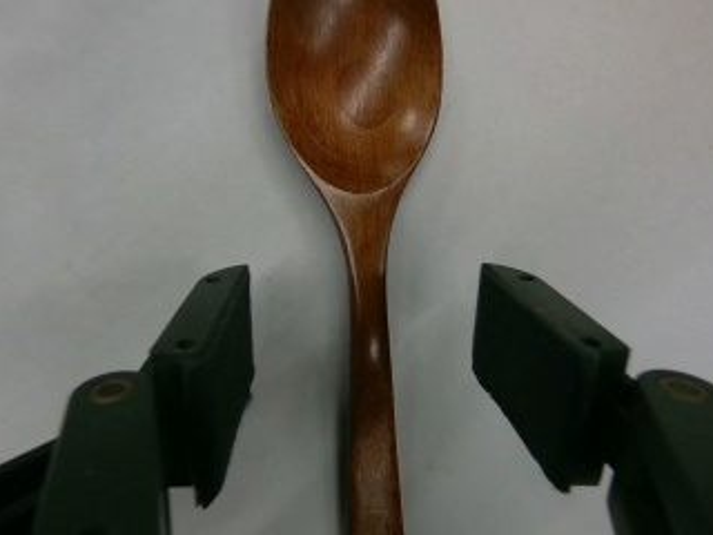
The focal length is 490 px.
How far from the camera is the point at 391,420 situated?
0.100 meters

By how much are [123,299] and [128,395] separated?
60 millimetres

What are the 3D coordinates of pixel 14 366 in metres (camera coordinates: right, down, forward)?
(-0.081, 0.023, 0.108)

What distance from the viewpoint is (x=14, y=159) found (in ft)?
0.354

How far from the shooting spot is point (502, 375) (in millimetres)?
90

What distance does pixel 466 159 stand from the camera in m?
0.129

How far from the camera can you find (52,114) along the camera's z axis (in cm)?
10.9

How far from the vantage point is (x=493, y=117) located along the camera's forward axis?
13.0cm

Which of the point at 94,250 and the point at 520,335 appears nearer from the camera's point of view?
the point at 520,335

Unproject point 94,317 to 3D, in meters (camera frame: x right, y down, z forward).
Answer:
(-0.063, 0.012, 0.112)

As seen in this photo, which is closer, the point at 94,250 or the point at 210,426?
the point at 210,426

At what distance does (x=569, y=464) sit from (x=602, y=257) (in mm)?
79

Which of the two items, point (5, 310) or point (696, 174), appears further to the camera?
point (696, 174)

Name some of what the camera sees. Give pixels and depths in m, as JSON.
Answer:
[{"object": "wooden spoon", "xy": [357, 134], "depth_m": 0.100}]

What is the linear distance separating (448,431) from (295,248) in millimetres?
63

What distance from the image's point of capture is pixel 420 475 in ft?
0.417

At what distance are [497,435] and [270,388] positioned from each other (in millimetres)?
62

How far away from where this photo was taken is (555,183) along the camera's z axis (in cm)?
13.3
